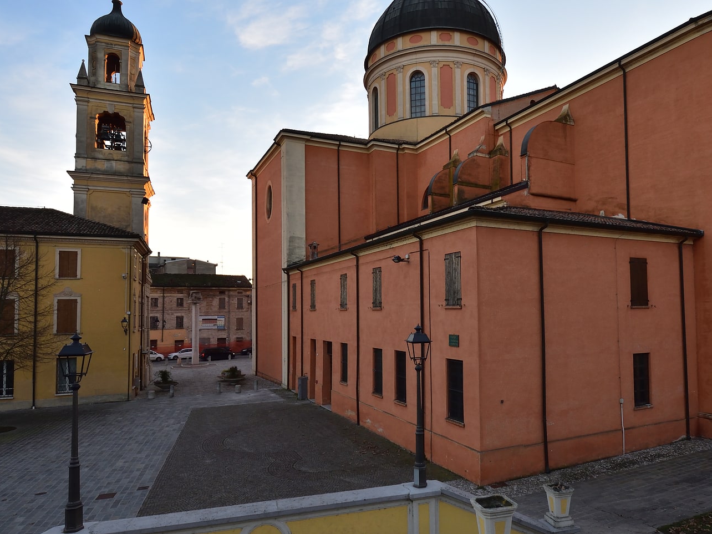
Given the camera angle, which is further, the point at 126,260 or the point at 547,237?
the point at 126,260

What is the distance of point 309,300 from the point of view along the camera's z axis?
2235 centimetres

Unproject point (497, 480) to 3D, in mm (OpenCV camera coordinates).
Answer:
(3115, 4664, 10433)

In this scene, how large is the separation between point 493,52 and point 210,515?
28887 mm

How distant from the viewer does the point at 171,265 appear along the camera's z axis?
63.1 m

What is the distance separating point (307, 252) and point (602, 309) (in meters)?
15.9

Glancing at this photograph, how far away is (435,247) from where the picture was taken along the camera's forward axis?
491 inches

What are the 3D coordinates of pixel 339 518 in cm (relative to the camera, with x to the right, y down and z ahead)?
(-20, 340, 666)

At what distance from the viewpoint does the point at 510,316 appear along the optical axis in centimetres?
1097

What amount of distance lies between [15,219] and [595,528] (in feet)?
83.8

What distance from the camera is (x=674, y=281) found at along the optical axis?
13.5 m

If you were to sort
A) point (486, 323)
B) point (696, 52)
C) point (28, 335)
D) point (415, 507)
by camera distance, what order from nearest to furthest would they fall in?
1. point (415, 507)
2. point (486, 323)
3. point (696, 52)
4. point (28, 335)

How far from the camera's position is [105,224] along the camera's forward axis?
84.0 feet

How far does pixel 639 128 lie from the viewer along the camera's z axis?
15.4 m

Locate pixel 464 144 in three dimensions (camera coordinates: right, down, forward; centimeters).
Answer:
(518, -571, 2333)

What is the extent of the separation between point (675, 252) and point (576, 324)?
14.9ft

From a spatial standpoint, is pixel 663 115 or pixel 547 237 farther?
pixel 663 115

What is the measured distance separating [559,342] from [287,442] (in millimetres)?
8513

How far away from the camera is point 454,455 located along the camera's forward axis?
11.3m

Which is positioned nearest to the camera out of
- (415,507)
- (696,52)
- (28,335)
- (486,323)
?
(415,507)

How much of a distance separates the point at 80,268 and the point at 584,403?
21163mm

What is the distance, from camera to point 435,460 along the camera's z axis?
39.6ft

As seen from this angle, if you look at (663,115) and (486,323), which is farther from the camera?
(663,115)
